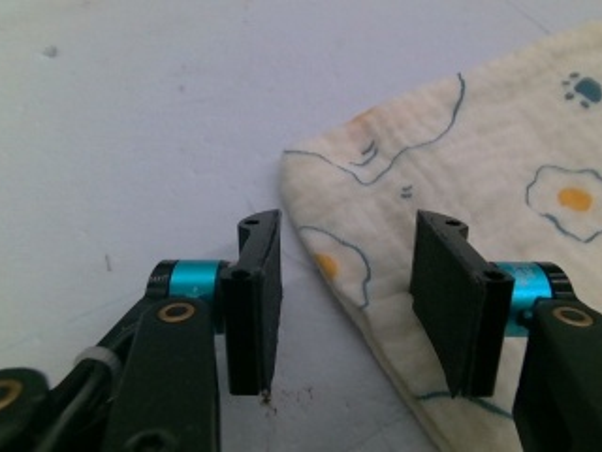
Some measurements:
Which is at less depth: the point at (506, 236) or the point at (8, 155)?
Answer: the point at (506, 236)
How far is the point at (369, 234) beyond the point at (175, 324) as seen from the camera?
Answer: 3.5 cm
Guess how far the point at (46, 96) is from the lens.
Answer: 14.9 cm
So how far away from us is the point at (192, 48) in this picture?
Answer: 16.4 cm
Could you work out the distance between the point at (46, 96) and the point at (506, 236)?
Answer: 16.0 cm
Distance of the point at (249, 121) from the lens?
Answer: 14.3 cm
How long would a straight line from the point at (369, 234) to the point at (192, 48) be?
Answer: 11.5 cm
